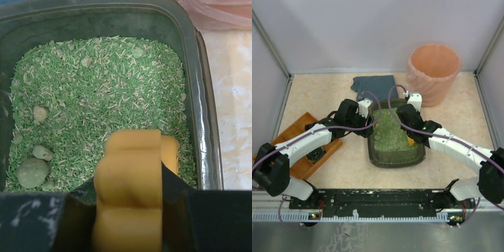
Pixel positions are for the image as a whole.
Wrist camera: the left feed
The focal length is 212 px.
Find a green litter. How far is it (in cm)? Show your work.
Position in the image: (106, 90)
Opposite edges: (13, 116), (185, 110)
Apparent size = √((185 − 13)² + (116 − 110)²) = 172 px
True size ≈ 22.3 cm
Depth = focal length × true size / apparent size = 212 × 22.3 / 172 = 27.5 cm
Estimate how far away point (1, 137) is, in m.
0.254
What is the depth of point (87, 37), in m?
0.284
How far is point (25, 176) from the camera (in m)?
0.245
